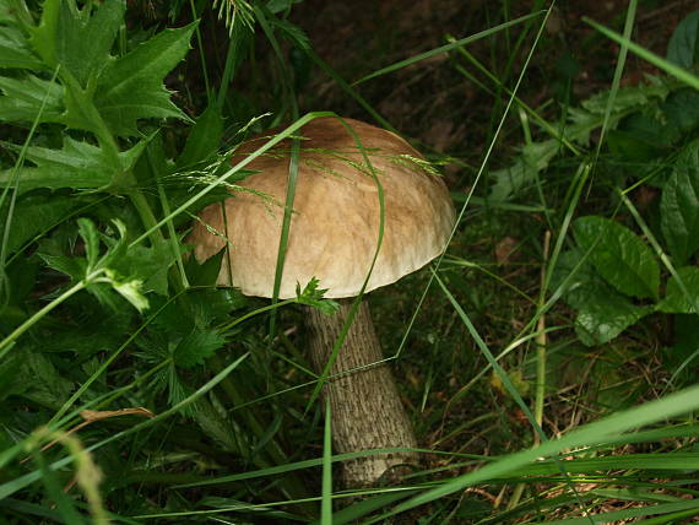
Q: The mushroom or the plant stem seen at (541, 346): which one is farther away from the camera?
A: the plant stem
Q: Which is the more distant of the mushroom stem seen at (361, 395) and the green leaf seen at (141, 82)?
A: the mushroom stem
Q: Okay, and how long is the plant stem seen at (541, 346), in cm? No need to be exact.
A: roughly 10 cm
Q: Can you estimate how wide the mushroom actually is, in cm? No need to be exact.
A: roughly 9 cm
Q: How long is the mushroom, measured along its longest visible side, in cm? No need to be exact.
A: roughly 14 cm
